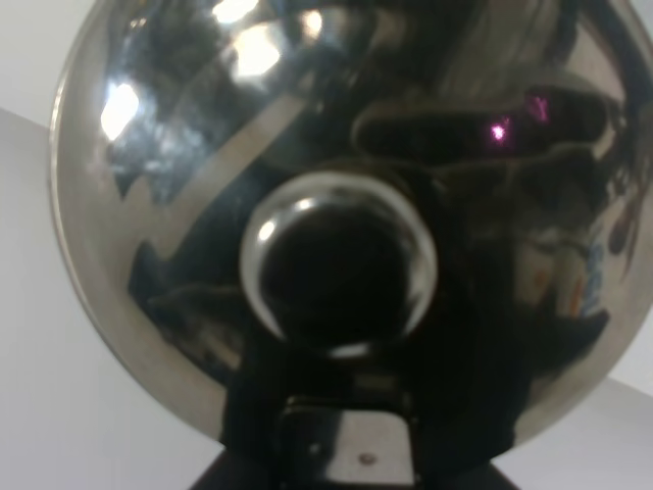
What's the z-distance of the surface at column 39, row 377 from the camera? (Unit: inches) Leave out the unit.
16.9
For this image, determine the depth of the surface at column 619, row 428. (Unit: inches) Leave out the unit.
17.9
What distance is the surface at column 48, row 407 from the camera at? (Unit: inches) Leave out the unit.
16.8
